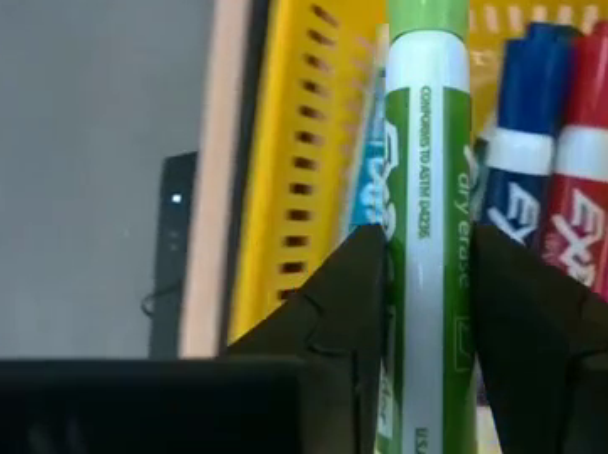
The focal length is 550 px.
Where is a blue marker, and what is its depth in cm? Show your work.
Location: (534, 84)
Edges: (497, 127), (554, 137)
Apparent span = sqrt((554 - 497)^2 + (137 - 127)^2) = 58 px
Physical span: about 1.5 cm
Depth = focal length * physical span / apparent span = 550 * 1.5 / 58 = 14.2 cm
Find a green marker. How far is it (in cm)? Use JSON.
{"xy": [430, 411], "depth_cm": 8.4}
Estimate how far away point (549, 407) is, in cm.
6.5
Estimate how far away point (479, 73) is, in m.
0.172
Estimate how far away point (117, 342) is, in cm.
121.8
